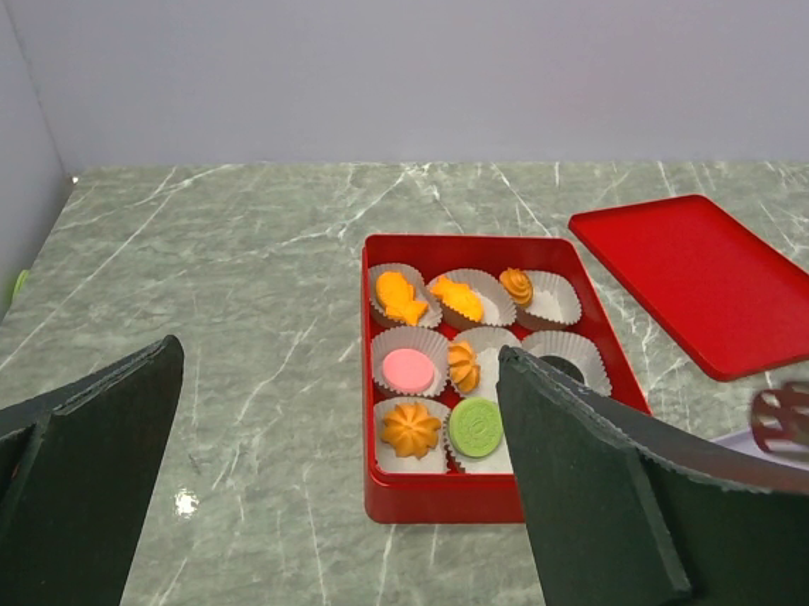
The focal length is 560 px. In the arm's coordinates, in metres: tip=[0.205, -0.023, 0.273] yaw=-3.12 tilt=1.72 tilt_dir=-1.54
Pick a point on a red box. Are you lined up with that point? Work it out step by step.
Red box: at (454, 497)
Going straight down, the gripper lands: below the image
Offset right in the image ≈ 0.078 m
Offset up in the image ≈ 0.078 m
Image right, in the arm's axes = (cos(yaw), sin(yaw)) = (cos(-3.12), sin(-3.12)) = (-1.000, -0.022)
Image up, in the arm's axes = (-sin(yaw), cos(yaw)) = (0.022, -1.000)
Move = offset right × image right + offset up × image up = 0.078 × (-1.000, -0.022) + 0.078 × (0.022, -1.000) = (-0.076, -0.080) m
Goal = tip + move = (0.205, -0.023) + (-0.076, -0.080) = (0.129, -0.103) m
Length of the move = √((-0.076)² + (-0.080)²) = 0.110 m
Lined up (within 0.02 m)? 0.110 ≥ 0.02, so no
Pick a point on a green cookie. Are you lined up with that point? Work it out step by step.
Green cookie: at (473, 427)
Going straight down, the gripper lands: below the image
Offset right in the image ≈ 0.100 m
Offset up in the image ≈ 0.142 m
Image right, in the arm's axes = (cos(yaw), sin(yaw)) = (cos(-3.12), sin(-3.12)) = (-1.000, -0.022)
Image up, in the arm's axes = (-sin(yaw), cos(yaw)) = (0.022, -1.000)
Move = offset right × image right + offset up × image up = 0.100 × (-1.000, -0.022) + 0.142 × (0.022, -1.000) = (-0.097, -0.144) m
Goal = tip + move = (0.205, -0.023) + (-0.097, -0.144) = (0.108, -0.167) m
Length of the move = √((-0.097)² + (-0.144)²) = 0.174 m
Lined up (within 0.02 m)? 0.174 ≥ 0.02, so no
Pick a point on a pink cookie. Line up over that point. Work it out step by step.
Pink cookie: at (408, 367)
Going straight down, the gripper lands: below the image
Offset right in the image ≈ 0.057 m
Offset up in the image ≈ 0.209 m
Image right, in the arm's axes = (cos(yaw), sin(yaw)) = (cos(-3.12), sin(-3.12)) = (-1.000, -0.022)
Image up, in the arm's axes = (-sin(yaw), cos(yaw)) = (0.022, -1.000)
Move = offset right × image right + offset up × image up = 0.057 × (-1.000, -0.022) + 0.209 × (0.022, -1.000) = (-0.052, -0.210) m
Goal = tip + move = (0.205, -0.023) + (-0.052, -0.210) = (0.153, -0.233) m
Length of the move = √((-0.052)² + (-0.210)²) = 0.216 m
Lined up before the move (within 0.02 m)? 0.216 ≥ 0.02, so no
